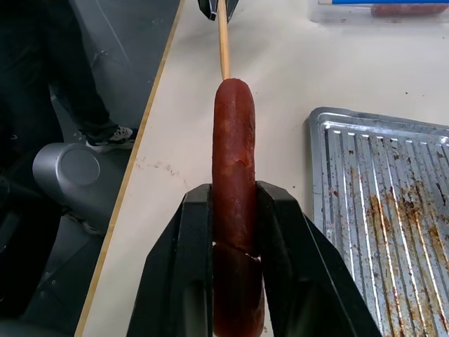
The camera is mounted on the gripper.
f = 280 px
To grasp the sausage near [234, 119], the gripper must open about 14mm.
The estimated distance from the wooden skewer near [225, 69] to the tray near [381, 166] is 158mm.
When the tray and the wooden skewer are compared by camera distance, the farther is the tray.
